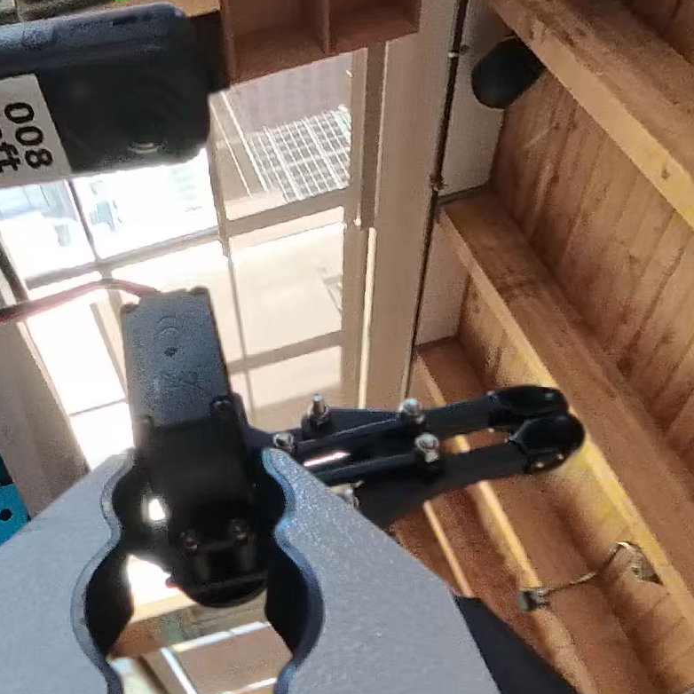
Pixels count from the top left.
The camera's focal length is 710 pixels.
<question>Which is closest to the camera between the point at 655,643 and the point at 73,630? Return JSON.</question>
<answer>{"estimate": "point at 73,630"}</answer>
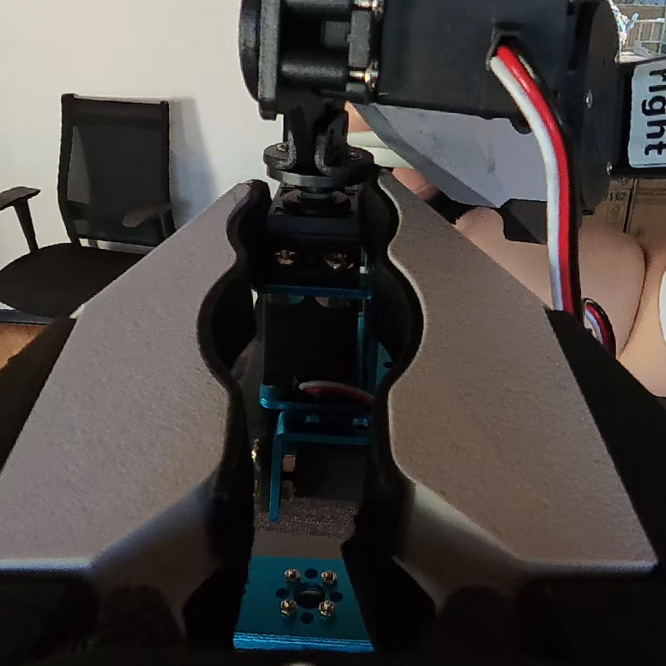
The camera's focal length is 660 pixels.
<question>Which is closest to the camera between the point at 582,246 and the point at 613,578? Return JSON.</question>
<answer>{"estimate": "point at 613,578"}</answer>
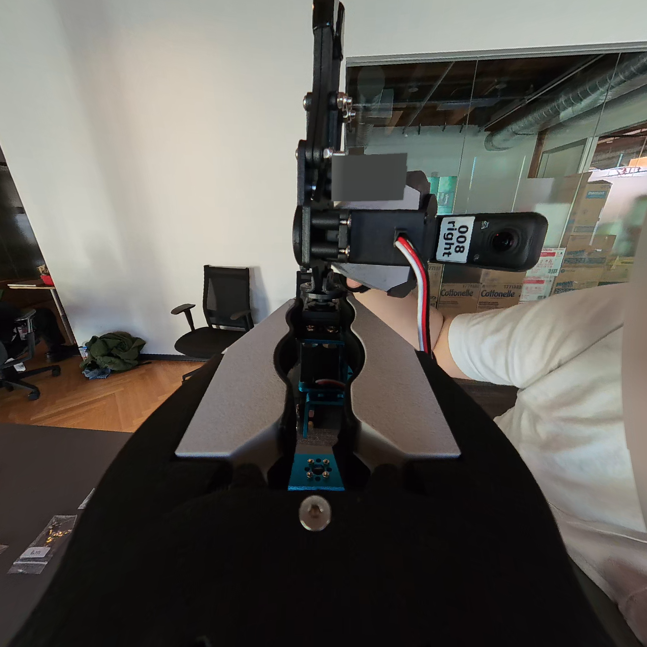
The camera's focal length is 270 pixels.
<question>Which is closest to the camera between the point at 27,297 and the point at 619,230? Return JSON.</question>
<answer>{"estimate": "point at 619,230"}</answer>
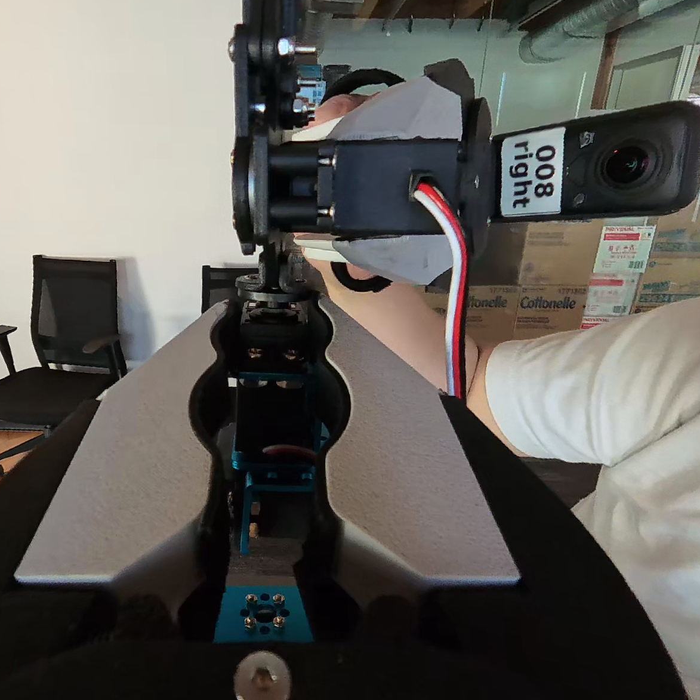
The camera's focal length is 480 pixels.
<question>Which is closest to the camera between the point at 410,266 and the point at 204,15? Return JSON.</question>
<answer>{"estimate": "point at 410,266"}</answer>
